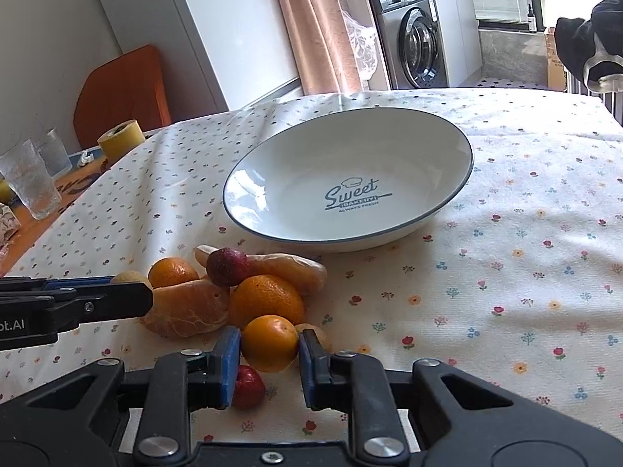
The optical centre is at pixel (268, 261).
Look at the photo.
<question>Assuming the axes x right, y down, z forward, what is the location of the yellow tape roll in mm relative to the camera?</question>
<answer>(-252, -185, 612)</answer>
